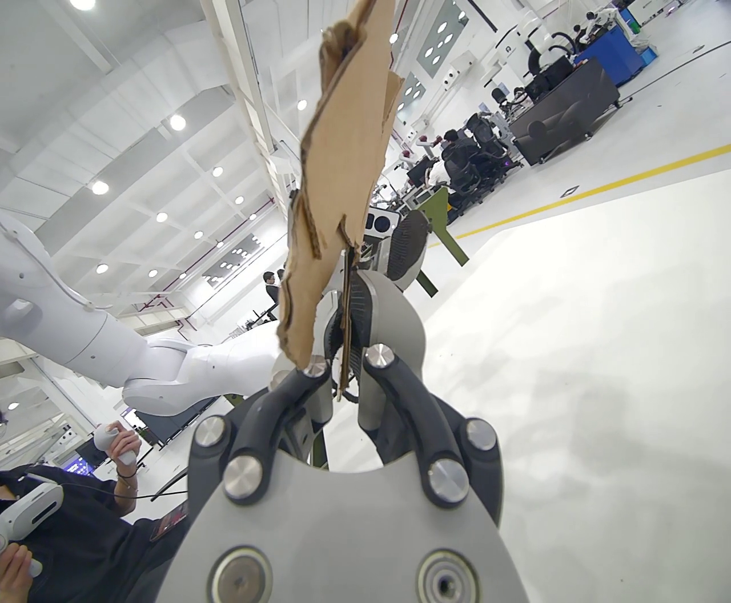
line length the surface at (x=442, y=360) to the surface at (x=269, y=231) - 6.5 m
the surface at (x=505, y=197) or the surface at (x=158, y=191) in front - the surface at (x=505, y=197)
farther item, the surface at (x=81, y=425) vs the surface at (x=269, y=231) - the surface at (x=269, y=231)
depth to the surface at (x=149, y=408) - 0.4 m
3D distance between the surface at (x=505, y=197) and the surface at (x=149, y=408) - 4.2 m
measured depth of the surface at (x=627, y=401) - 0.2 m
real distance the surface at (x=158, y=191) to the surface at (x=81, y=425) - 3.8 m
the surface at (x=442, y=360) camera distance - 0.4 m
